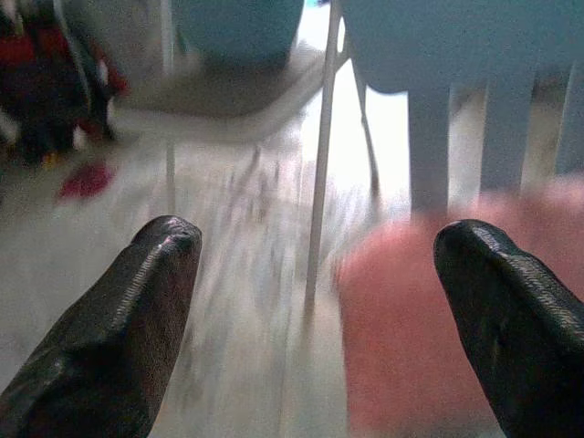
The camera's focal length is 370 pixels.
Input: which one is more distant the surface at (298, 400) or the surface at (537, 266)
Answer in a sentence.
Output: Between the surface at (298, 400) and the surface at (537, 266), the one lying at greater depth is the surface at (298, 400).
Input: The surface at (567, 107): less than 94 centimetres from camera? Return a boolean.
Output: true
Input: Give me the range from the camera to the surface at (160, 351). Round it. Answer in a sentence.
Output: The photo places the surface at (160, 351) at a depth of 7 centimetres.
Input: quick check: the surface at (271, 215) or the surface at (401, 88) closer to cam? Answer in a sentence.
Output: Looking at the surface at (271, 215) and the surface at (401, 88), what sits nearer the lens is the surface at (401, 88).
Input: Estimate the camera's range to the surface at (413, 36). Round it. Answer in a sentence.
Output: The surface at (413, 36) has a depth from the camera of 37 centimetres.
